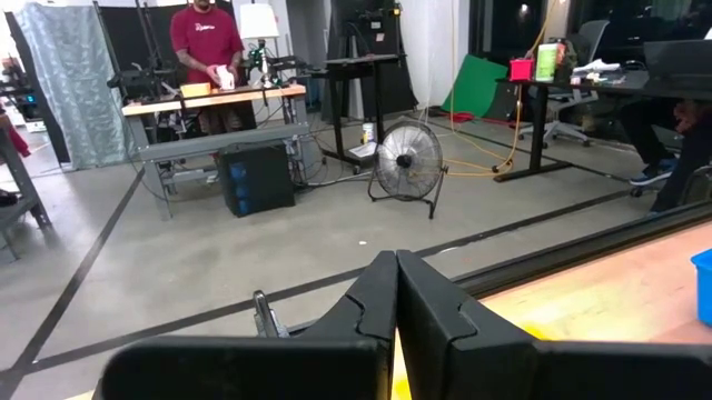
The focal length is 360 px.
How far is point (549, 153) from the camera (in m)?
3.25
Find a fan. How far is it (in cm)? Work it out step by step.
Location: (408, 168)
Edge pixels: (400, 199), (422, 123)
Span in pixels = √((422 - 400)² + (199 - 123)²) = 79 px
Actual span ≈ 51.2 cm
Depth = focal length · actual span / span in pixels = 360 · 51.2 / 79 = 233.3 cm
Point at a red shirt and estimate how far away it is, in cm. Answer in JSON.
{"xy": [204, 32], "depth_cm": 244.7}
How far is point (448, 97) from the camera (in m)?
4.80
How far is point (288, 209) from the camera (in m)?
2.60
